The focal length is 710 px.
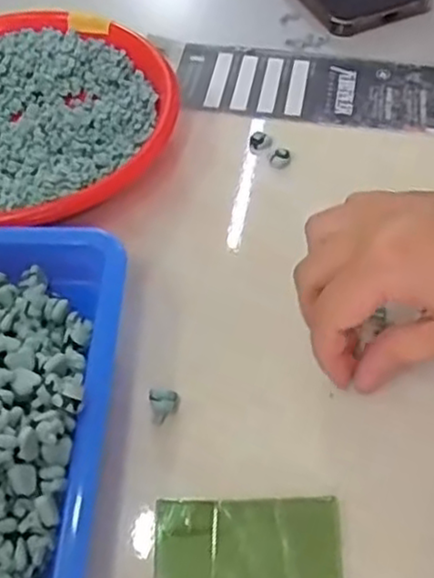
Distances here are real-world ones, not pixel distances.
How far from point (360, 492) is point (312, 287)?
3.23 inches

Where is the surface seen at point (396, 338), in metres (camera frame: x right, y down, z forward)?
(0.072, 0.020, 0.291)

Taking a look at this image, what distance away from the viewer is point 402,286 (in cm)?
26.3

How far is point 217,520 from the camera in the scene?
0.27m

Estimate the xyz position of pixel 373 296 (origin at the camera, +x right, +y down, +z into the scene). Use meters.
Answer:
(0.059, 0.003, 0.269)

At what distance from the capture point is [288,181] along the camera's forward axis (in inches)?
15.43

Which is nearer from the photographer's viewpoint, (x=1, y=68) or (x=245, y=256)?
(x=245, y=256)

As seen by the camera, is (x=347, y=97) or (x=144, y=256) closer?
(x=144, y=256)

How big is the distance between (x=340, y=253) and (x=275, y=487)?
97 mm

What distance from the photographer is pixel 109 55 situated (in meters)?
0.43

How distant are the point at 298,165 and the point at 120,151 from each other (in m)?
0.10

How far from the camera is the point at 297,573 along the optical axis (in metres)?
0.27

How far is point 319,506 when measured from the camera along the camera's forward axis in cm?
28.0

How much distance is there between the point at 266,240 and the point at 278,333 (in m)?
0.06

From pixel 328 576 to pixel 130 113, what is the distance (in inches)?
10.10

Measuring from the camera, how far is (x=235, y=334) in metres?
0.34

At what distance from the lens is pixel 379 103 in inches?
16.79

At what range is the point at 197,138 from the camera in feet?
1.35

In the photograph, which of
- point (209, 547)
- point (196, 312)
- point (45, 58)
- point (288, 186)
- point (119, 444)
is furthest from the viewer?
point (45, 58)

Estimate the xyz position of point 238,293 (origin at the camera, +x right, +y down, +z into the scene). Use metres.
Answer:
(0.011, 0.002, 0.353)

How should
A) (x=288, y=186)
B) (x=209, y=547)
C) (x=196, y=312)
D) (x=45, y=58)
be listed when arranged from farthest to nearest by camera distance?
(x=45, y=58), (x=288, y=186), (x=196, y=312), (x=209, y=547)

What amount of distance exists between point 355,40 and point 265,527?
328 mm
